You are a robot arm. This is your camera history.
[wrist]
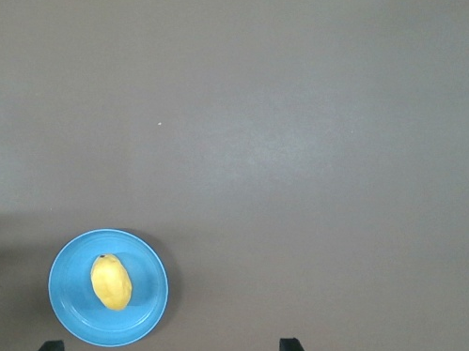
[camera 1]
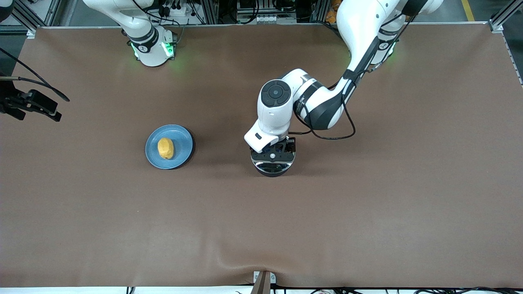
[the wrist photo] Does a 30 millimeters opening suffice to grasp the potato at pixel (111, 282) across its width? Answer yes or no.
no

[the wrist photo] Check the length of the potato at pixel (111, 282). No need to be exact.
88 millimeters end to end.

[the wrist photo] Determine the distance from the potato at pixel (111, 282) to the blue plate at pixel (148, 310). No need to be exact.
About 94 millimeters, straight-line.

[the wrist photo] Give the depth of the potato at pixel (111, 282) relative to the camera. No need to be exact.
About 546 millimeters.

